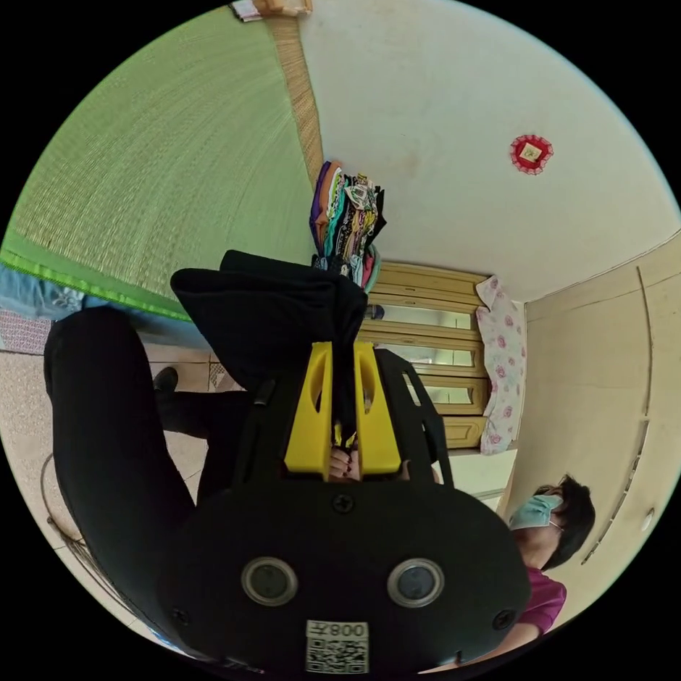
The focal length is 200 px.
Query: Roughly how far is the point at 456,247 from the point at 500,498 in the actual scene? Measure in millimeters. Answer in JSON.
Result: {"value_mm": 3174}
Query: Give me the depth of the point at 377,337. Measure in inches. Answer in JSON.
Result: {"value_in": 86.9}
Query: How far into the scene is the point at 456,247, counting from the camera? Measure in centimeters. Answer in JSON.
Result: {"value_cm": 170.8}
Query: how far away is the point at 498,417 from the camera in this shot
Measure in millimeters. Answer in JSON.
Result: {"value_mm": 1811}
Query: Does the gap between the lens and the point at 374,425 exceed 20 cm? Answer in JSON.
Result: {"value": false}
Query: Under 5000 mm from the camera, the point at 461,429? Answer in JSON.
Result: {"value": true}
